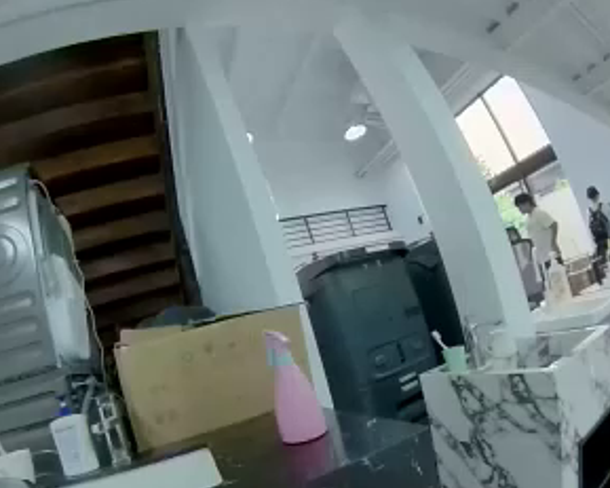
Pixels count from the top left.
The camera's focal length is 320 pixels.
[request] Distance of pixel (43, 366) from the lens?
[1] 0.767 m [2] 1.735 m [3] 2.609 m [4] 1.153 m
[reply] 1
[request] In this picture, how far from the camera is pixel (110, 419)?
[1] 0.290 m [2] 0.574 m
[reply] 2
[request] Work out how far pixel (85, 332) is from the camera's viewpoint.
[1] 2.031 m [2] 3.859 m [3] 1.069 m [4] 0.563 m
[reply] 3
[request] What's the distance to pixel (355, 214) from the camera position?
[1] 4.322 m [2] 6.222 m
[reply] 2
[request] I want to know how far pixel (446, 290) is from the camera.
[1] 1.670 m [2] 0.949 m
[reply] 1
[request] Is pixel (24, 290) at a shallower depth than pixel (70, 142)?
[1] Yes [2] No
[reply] 1
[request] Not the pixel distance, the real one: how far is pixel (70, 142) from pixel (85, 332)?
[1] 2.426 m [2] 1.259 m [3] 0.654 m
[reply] 2
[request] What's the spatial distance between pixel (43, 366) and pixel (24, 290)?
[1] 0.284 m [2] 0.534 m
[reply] 1
